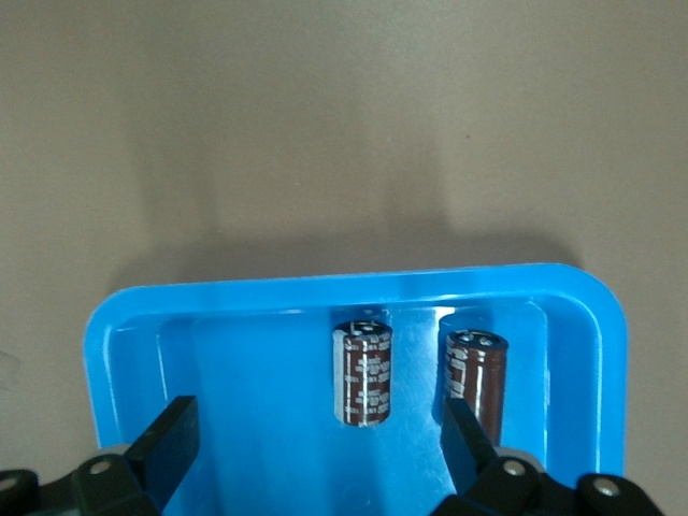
How far in front of the tool tip does the dark cylindrical electrolytic capacitor located at <361, 341> sit along the gripper's pointing direction, ignoring sideways offset? Reply in plain English.
In the gripper's forward direction, the gap from the tips to the dark cylindrical electrolytic capacitor located at <361, 341> measures 1.4 in.
You're looking through the wrist camera. How would you move to aim straight at the dark cylindrical electrolytic capacitor located at <361, 341>? Reply in plain English.
To point right at the dark cylindrical electrolytic capacitor located at <361, 341>, I need to shift 0.7 in right and 0.9 in up.
